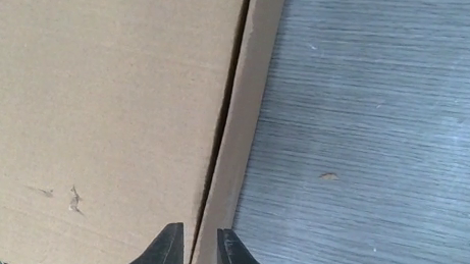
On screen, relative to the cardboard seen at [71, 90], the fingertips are lower.
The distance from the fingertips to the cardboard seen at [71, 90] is 8.5 centimetres.
